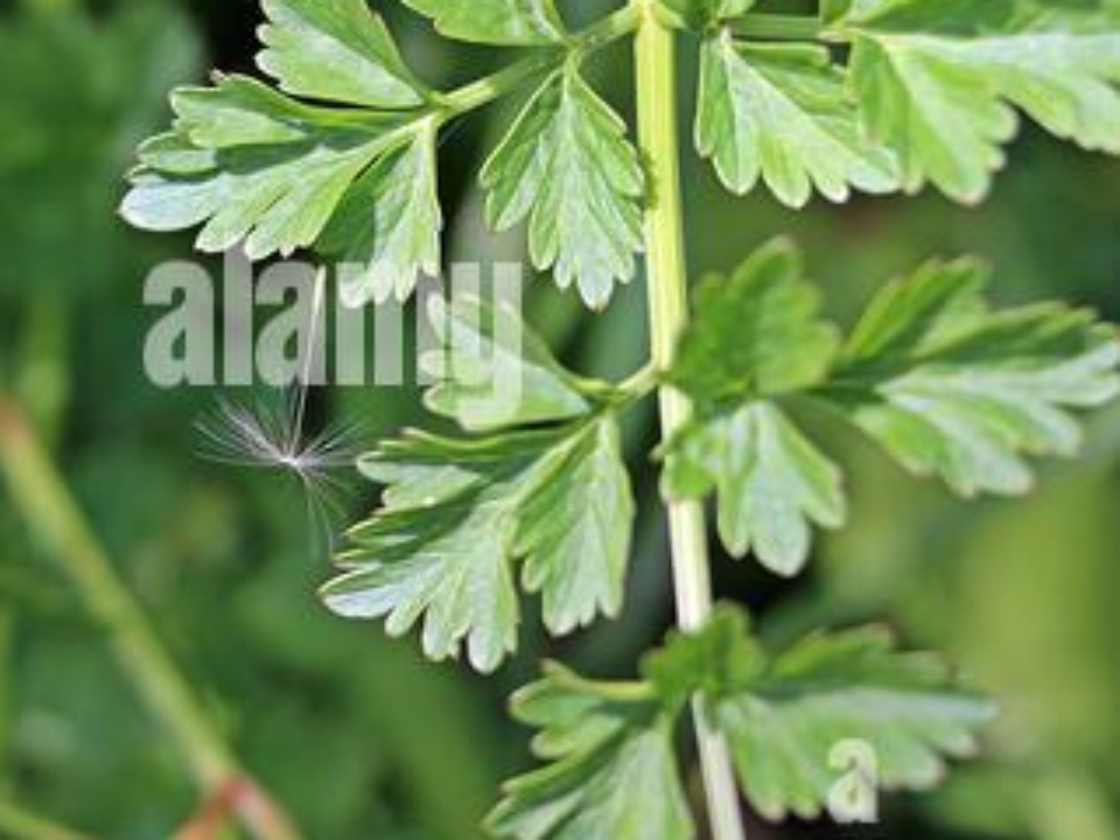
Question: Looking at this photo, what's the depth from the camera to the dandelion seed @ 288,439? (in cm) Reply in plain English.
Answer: The range from the camera to the dandelion seed @ 288,439 is 20.3cm.

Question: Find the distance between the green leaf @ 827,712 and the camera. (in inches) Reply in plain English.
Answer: In this image, the depth of the green leaf @ 827,712 is roughly 7.2in.

